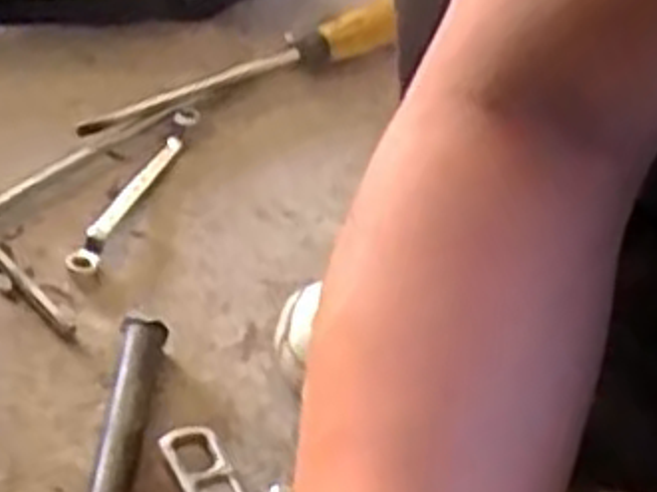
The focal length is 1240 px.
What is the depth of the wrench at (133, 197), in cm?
71.7
